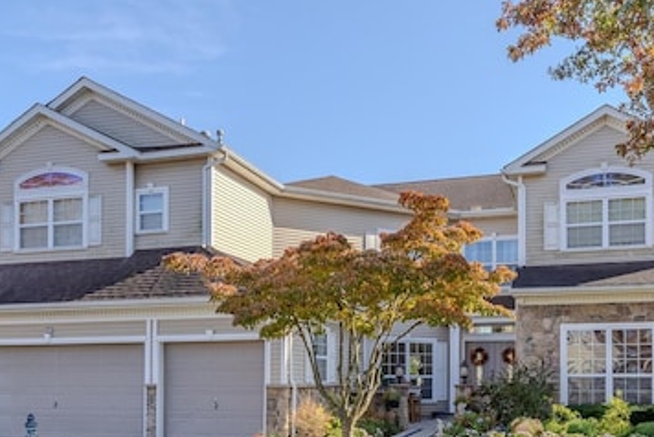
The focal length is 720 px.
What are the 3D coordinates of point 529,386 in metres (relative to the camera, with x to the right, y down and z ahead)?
(4.46, 3.71, 15.71)

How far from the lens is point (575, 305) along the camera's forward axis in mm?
17325

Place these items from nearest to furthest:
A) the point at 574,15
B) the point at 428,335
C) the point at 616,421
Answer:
the point at 574,15
the point at 616,421
the point at 428,335

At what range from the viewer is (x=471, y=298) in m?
10.8

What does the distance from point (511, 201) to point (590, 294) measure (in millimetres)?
7790

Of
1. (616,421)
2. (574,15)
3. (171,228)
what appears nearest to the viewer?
(574,15)

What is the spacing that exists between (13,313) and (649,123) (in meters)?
14.2

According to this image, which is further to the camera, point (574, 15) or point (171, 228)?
point (171, 228)

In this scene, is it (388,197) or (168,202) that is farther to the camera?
(388,197)

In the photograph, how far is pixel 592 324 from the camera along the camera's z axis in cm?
1713

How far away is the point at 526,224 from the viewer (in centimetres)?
1900

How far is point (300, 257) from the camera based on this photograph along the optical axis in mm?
10306

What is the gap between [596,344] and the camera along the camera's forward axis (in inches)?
676

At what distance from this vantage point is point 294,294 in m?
10.1

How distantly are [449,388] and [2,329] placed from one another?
13.2 metres

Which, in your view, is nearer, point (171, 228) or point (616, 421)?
point (616, 421)

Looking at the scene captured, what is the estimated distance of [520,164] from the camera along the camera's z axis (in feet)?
62.2

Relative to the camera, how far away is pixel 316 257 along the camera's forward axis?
10.1 metres

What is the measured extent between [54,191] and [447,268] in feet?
38.5

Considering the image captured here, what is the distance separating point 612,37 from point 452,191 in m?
17.3

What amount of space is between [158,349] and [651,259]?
12.0 metres

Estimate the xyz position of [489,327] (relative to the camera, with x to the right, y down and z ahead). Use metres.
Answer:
(5.16, 3.50, 22.78)

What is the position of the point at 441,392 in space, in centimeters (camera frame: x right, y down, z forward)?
(360, 547, 2233)
